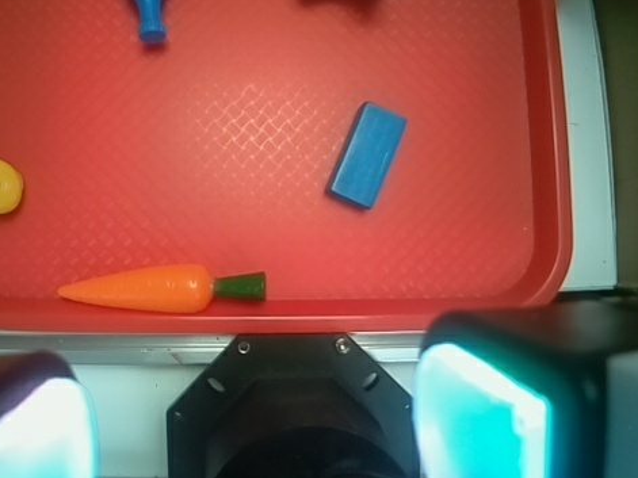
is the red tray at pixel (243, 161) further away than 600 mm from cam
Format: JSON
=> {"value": false}
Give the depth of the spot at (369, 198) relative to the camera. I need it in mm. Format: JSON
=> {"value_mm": 271}
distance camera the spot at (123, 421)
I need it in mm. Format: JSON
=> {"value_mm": 257}
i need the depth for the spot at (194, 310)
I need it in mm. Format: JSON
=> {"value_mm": 247}
